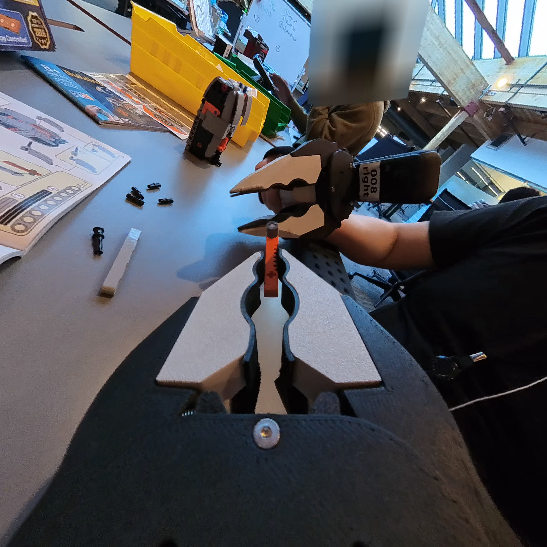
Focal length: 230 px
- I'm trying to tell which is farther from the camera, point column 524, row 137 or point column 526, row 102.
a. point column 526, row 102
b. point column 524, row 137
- b
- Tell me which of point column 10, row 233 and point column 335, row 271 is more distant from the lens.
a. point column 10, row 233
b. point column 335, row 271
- b
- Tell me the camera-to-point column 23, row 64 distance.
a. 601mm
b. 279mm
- b
